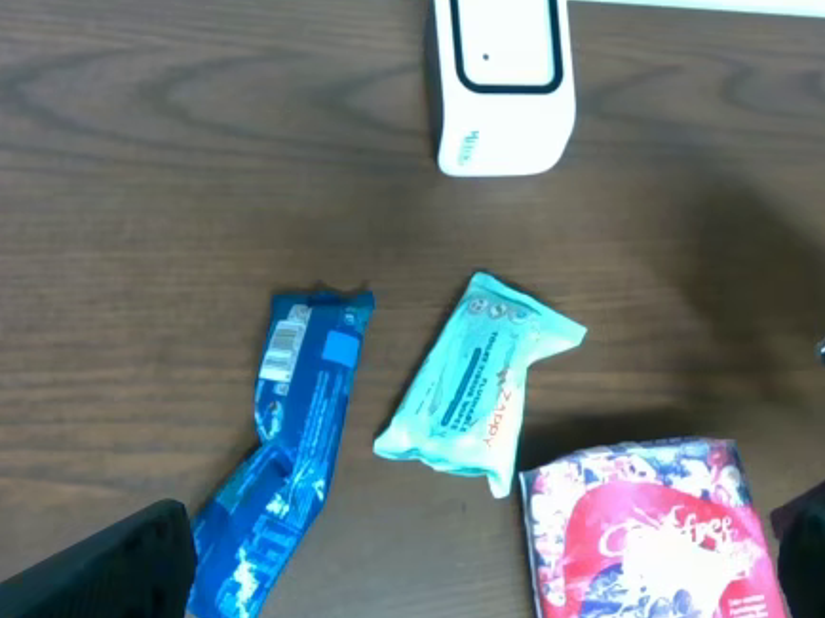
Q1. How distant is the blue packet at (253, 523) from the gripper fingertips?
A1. 9.8 inches

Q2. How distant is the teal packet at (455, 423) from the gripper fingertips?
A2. 10.0 inches

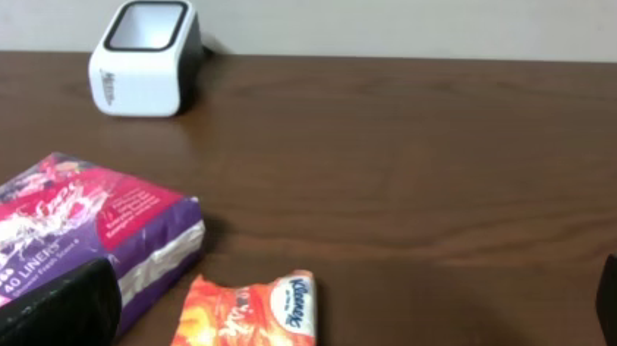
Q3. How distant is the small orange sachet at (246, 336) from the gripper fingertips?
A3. 6.4 inches

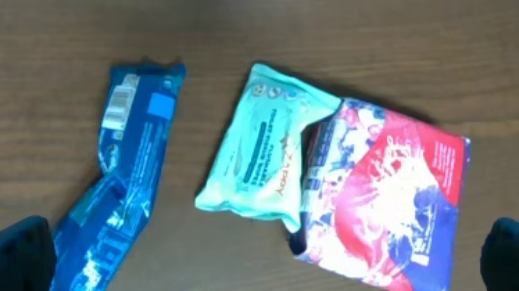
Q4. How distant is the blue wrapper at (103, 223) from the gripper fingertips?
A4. 9.5 inches

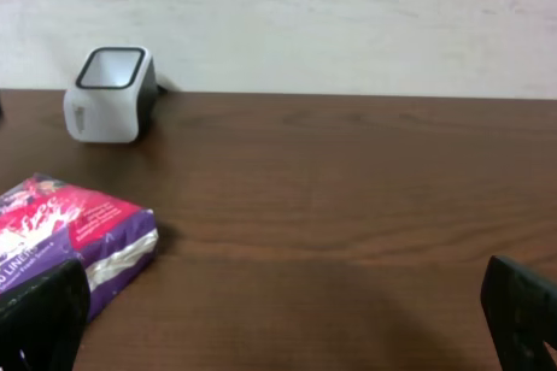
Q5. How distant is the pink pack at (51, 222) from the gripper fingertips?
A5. 9.0 inches

